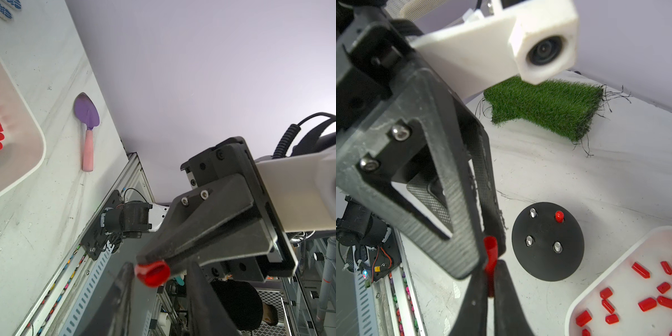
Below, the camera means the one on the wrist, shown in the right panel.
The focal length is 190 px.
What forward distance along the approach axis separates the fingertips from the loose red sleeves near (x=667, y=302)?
around 10.5 centimeters
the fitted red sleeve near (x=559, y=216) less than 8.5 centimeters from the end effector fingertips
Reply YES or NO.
NO
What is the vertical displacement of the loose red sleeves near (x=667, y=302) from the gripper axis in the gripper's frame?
21.0 centimeters down
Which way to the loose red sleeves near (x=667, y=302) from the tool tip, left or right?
right
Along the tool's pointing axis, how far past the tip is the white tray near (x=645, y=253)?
around 16.6 centimeters
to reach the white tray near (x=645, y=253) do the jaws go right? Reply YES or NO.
YES
